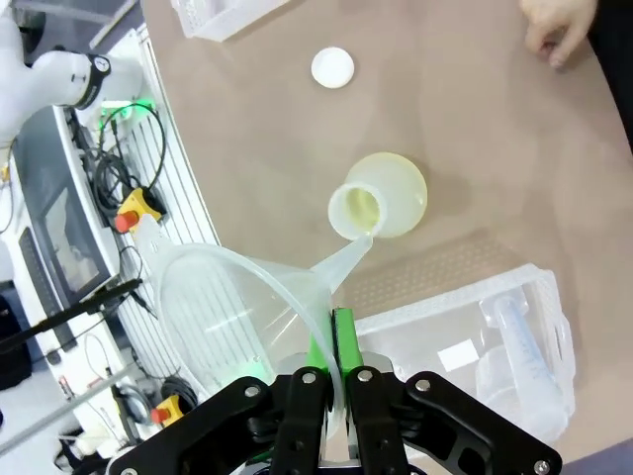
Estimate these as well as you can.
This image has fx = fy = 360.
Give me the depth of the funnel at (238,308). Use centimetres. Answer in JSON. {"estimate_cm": 15.8}
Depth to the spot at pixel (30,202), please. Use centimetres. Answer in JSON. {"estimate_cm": 86.2}
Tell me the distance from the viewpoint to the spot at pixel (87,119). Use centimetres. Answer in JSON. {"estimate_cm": 65.5}
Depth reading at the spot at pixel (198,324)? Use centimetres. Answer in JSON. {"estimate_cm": 15.4}
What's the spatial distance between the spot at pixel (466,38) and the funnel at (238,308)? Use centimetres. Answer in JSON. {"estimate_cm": 40.6}
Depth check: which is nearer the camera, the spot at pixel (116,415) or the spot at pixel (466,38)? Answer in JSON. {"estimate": "spot at pixel (466,38)"}
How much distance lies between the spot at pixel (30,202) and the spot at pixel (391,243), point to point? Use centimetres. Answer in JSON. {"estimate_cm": 108.8}
